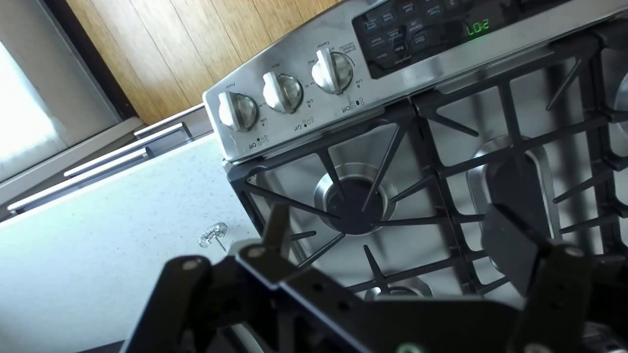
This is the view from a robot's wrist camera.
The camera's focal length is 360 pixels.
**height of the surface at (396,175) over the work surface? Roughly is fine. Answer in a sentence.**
The surface at (396,175) is 0 centimetres above the work surface.

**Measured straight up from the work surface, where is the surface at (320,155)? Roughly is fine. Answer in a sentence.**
The surface at (320,155) is 3 centimetres above the work surface.

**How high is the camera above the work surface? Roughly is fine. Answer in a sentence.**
The lens's height over the work surface is 49 centimetres.

